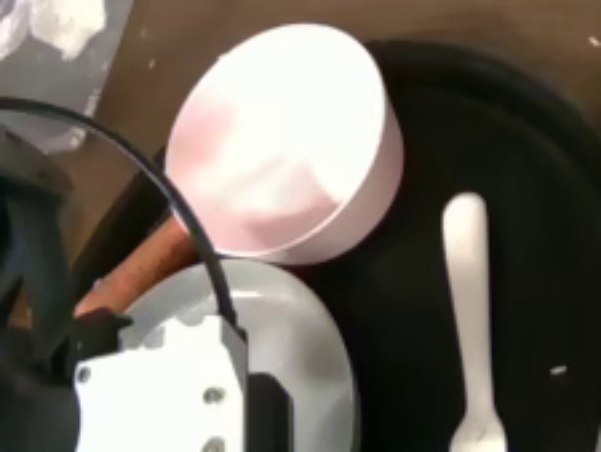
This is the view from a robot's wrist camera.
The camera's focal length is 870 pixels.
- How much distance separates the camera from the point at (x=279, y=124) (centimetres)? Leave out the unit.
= 46.8
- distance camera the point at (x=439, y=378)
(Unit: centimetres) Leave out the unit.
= 38.0
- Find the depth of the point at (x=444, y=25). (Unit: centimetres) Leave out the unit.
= 47.1
